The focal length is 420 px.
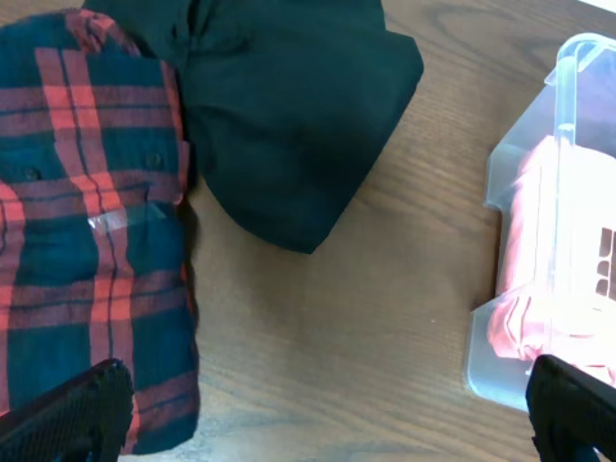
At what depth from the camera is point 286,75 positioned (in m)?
0.346

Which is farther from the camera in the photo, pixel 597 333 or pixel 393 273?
pixel 393 273

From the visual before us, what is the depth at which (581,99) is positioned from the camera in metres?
0.317

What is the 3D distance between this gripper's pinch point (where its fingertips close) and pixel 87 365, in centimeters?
22.7

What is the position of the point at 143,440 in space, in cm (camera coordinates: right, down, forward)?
(-10.6, 13.5, 26.9)

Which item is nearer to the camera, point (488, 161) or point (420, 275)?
point (420, 275)

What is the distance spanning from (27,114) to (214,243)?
0.153 metres

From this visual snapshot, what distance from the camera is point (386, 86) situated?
36.5 cm

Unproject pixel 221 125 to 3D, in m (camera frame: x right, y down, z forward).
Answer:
(-0.068, -0.083, 0.331)

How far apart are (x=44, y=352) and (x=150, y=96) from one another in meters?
0.182

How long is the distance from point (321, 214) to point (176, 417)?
0.596 feet

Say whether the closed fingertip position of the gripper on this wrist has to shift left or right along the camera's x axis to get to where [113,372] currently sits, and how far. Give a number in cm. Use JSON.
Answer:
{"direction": "left", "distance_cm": 4.4}

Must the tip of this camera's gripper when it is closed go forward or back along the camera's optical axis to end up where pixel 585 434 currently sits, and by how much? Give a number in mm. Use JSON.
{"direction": "back", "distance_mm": 21}

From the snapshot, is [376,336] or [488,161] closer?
[376,336]

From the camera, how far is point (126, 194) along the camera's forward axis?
0.289 metres

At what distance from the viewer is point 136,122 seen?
11.56 inches

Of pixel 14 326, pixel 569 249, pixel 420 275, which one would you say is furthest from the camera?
pixel 420 275

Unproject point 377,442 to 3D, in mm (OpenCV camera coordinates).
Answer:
(54, 162, 316)

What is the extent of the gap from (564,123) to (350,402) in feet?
0.818

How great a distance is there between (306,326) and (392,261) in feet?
0.310

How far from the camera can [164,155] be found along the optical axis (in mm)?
301

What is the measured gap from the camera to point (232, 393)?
0.314 metres

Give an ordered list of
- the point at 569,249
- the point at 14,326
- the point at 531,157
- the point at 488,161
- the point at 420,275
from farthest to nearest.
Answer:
the point at 488,161
the point at 420,275
the point at 531,157
the point at 14,326
the point at 569,249

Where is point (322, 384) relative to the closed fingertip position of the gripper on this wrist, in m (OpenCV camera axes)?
(0.010, 0.086, 0.229)

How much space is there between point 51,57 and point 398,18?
34.3cm

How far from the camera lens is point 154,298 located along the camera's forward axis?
0.283m

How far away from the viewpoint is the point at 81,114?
0.278m
